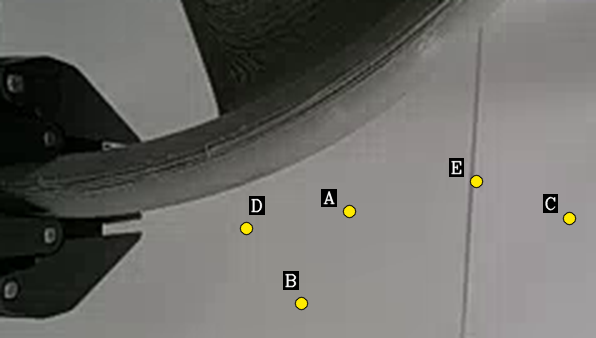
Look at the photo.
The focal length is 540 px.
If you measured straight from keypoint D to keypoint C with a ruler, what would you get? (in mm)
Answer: 233
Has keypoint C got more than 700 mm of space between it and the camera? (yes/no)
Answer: No
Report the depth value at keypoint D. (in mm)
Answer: 402
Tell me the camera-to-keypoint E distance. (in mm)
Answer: 374
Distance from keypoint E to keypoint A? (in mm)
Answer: 94
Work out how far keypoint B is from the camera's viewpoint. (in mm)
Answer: 404
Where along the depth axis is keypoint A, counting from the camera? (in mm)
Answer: 389
